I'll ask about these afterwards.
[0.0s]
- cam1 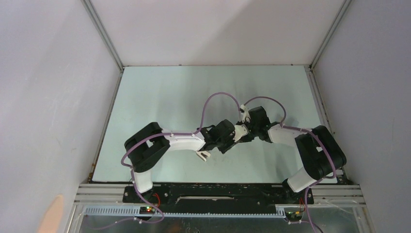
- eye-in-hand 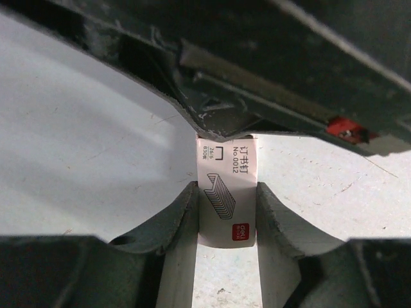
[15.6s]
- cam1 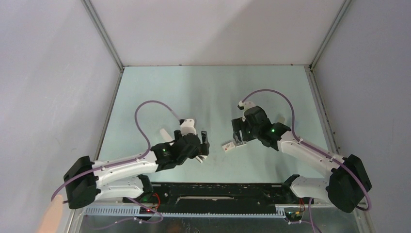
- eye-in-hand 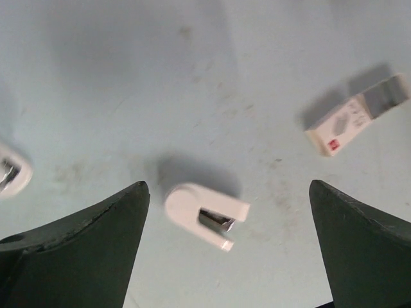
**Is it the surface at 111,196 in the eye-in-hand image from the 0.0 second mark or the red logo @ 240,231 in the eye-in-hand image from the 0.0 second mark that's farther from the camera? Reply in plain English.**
Of the surface at 111,196 in the eye-in-hand image from the 0.0 second mark and the red logo @ 240,231 in the eye-in-hand image from the 0.0 second mark, the more distant from the viewpoint is the surface at 111,196 in the eye-in-hand image from the 0.0 second mark.

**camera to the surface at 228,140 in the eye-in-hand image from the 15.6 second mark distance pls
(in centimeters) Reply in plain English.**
The surface at 228,140 in the eye-in-hand image from the 15.6 second mark is at a depth of 24.0 cm.

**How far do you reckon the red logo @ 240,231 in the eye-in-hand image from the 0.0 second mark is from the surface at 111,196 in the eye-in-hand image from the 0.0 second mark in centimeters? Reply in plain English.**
The red logo @ 240,231 in the eye-in-hand image from the 0.0 second mark and the surface at 111,196 in the eye-in-hand image from the 0.0 second mark sit about 7.7 cm from each other.

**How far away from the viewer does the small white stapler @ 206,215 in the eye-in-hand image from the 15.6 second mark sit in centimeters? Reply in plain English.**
The distance from the camera to the small white stapler @ 206,215 in the eye-in-hand image from the 15.6 second mark is 21.6 cm.

